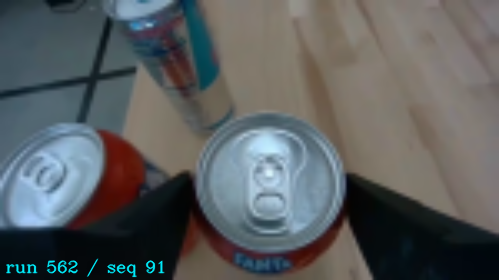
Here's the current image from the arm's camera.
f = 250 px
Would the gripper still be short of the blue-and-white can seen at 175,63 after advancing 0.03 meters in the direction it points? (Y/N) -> Y
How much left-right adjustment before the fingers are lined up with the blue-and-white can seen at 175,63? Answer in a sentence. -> That's 0.060 meters to the left.
